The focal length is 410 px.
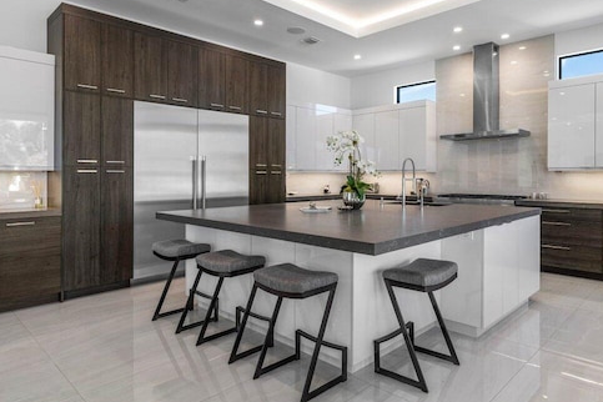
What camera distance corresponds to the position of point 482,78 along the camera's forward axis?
215 inches

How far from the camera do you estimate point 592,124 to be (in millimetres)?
4469

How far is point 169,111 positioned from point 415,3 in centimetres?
305

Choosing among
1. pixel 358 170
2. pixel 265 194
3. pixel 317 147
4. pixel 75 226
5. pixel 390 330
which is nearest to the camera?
pixel 390 330

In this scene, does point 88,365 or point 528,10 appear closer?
point 88,365

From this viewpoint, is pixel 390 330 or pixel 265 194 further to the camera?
pixel 265 194

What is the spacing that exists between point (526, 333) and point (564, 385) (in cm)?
75

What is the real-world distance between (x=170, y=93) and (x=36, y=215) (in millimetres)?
1768

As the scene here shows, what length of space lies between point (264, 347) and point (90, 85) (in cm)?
317

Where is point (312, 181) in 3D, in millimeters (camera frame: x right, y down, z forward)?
(213, -340, 7098)

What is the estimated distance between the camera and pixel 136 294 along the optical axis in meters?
4.24

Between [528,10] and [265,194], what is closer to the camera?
[528,10]

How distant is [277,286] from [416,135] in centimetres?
469

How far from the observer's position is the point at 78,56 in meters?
4.05

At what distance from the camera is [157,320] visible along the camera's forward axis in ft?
11.2

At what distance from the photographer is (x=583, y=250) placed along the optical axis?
4372 mm

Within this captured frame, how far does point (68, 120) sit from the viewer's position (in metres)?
4.03

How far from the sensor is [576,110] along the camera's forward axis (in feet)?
15.0

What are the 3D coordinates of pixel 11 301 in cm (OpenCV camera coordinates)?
(-245, 85, 380)

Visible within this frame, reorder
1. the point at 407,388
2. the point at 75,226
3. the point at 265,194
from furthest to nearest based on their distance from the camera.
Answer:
the point at 265,194 → the point at 75,226 → the point at 407,388

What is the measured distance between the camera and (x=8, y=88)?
154 inches

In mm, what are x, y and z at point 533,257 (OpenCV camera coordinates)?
(2064, 504, 3494)

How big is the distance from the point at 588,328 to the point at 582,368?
0.79m
